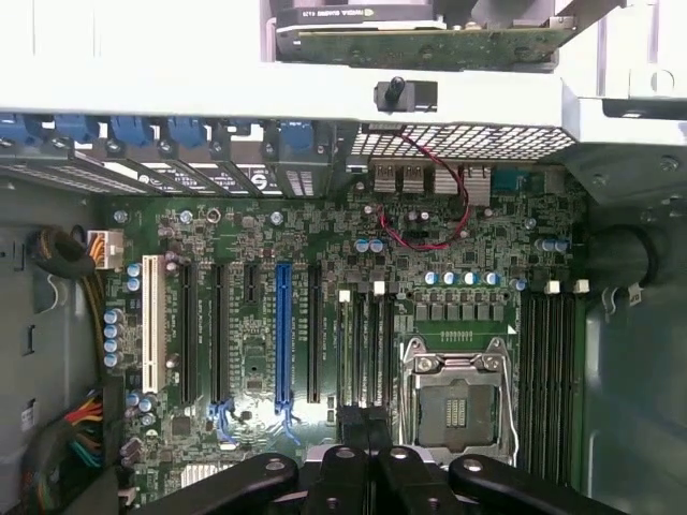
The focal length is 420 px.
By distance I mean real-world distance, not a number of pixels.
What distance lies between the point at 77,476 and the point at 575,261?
0.34 m

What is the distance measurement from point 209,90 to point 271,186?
0.11 metres

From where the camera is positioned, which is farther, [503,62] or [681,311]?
[503,62]

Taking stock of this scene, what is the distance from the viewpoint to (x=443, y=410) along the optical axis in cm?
28.4

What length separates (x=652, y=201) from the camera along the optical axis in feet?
0.69

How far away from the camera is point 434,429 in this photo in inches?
11.17

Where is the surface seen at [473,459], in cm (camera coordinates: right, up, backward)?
(3.3, -4.9, -10.4)

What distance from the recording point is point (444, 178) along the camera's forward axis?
25.5cm

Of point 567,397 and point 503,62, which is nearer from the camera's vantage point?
point 503,62

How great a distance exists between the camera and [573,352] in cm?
28.8

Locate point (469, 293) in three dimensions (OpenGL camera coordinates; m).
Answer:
(0.086, -0.021, -0.286)

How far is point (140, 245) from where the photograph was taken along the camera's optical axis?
0.897 ft

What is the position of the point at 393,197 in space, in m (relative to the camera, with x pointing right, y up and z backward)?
(0.034, 0.043, -0.281)

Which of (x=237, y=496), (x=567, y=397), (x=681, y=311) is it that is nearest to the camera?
(x=237, y=496)

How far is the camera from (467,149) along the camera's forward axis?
0.743ft

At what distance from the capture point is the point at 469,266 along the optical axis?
0.939 ft

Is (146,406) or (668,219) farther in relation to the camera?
(146,406)

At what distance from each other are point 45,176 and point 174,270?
0.09m

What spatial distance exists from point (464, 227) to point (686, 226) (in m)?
0.12

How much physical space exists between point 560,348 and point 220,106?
0.27 metres

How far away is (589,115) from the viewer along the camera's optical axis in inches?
5.89

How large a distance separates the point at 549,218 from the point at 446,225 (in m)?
0.07

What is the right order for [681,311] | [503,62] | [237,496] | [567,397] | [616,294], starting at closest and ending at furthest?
[237,496], [681,311], [503,62], [616,294], [567,397]
